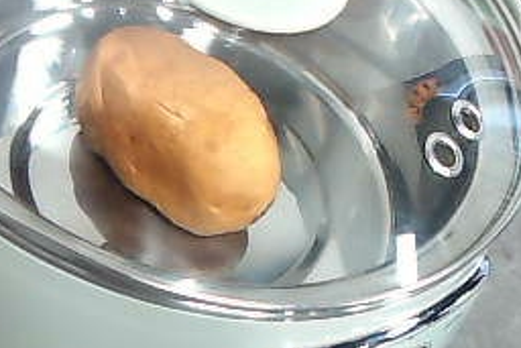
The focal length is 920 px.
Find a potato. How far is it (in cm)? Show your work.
Pixel: (169, 114)
Opposite edges: (95, 44), (264, 213)
Size in the image = sqrt((264 - 95)^2 + (213 - 44)^2) = 239 px
Actual size ≈ 9.2 cm
Distance from the camera = focal length * actual size / size in the image = 920 * 9.2 / 239 = 35.4 cm
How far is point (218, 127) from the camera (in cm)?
35.3
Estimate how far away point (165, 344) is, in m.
0.273
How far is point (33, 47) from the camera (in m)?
0.393
